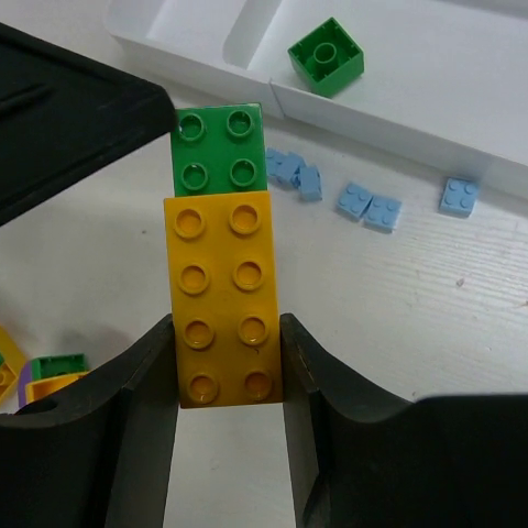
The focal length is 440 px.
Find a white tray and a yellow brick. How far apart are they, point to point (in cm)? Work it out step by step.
White tray: at (481, 94), depth ≈ 24.1 cm
Yellow brick: at (219, 233), depth ≈ 13.2 cm
Offset in the image plane ≈ 16.4 cm
Depth offset = 24.1 - 13.2 = 10.9 cm
Total distance = √(offset in the image plane² + depth offset²) = √(16.4² + 10.9²) = 19.7 cm
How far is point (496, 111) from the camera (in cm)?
23.7
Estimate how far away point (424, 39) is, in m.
0.255
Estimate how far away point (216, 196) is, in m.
0.132
